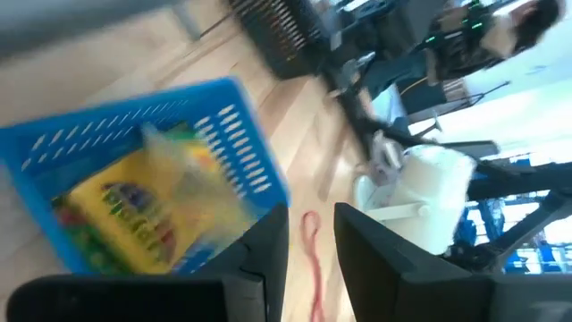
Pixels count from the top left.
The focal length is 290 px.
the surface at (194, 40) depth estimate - 27.7 cm
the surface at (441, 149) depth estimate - 45.7 cm
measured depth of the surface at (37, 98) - 16.4 cm
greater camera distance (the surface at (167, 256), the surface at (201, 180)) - the surface at (201, 180)
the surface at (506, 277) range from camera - 3.6 cm
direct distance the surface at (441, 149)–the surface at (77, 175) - 46.7 cm
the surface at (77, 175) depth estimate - 17.0 cm
